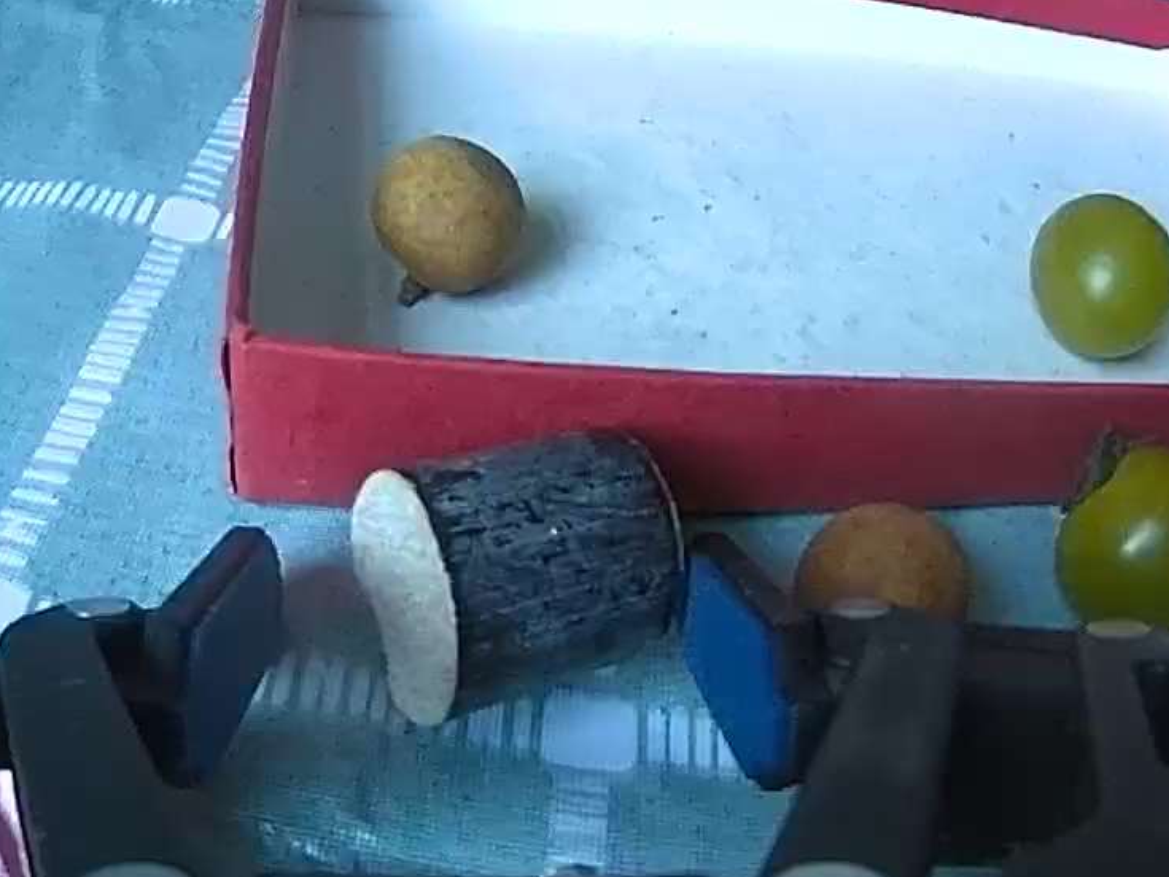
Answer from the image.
If the dark cut cylinder located at <522, 562> stays put and the green fruit located at <1106, 268> is nudged so they touch, which way is the green fruit located at <1106, 268> nudged, left or right, as the camera sees it?
left
With +z pointing forward from the camera, does the green fruit located at <1106, 268> have the greater z coordinate compared with the dark cut cylinder located at <522, 562>?
yes
Would denying that the dark cut cylinder located at <522, 562> is to the left of the green fruit located at <1106, 268> be a mistake?
yes
Does the right side of the frame lie nearer to the red box located at <320, 411> than the left side does?
no
